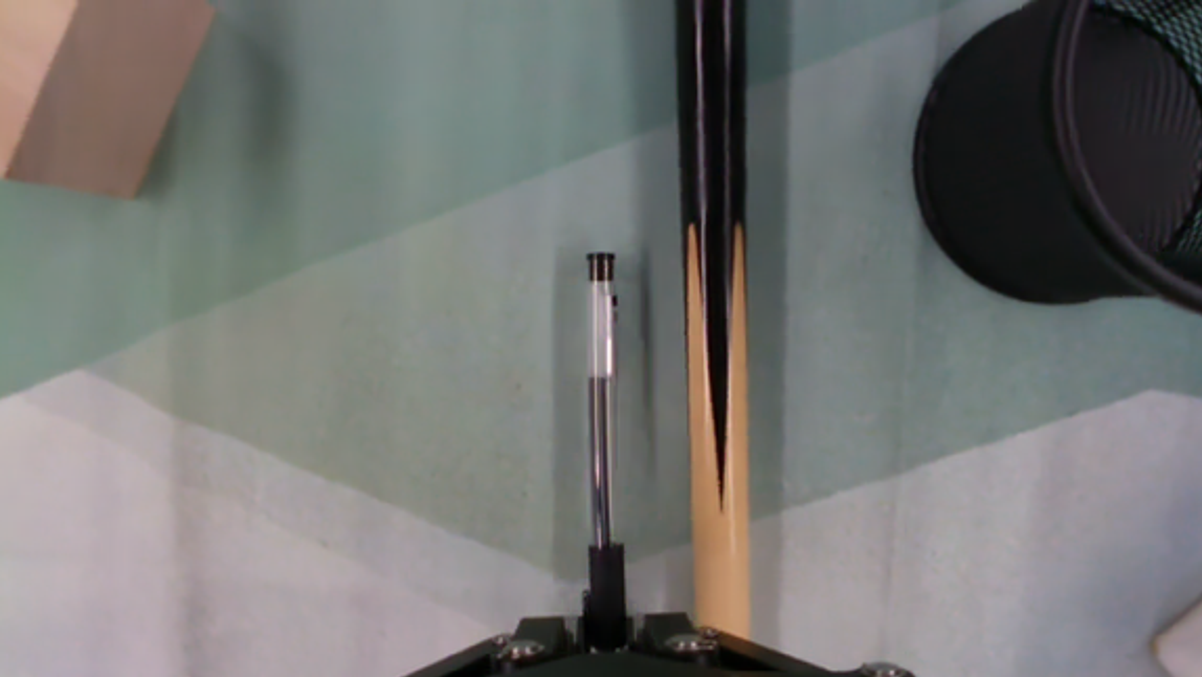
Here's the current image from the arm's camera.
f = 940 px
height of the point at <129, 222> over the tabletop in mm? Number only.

0

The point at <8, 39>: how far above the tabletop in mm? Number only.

61

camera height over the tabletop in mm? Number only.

275

